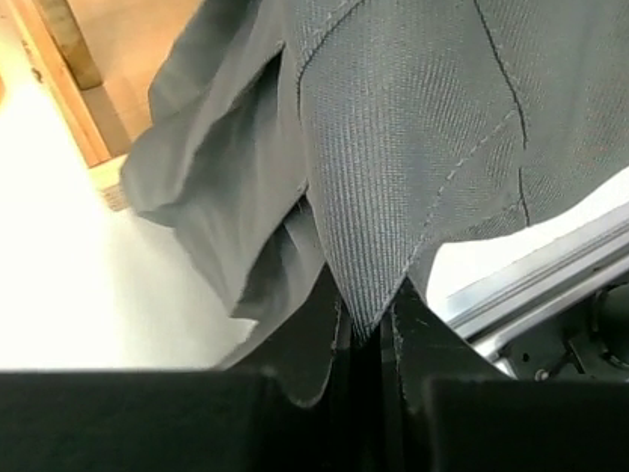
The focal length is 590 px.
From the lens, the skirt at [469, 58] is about 11.3 cm away.
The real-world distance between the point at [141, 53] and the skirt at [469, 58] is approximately 40.7 cm.
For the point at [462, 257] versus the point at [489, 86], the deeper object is the point at [462, 257].
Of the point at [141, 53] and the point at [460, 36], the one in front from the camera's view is the point at [460, 36].
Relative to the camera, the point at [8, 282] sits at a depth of 41.7 cm.
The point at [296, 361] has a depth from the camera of 8.7 cm.
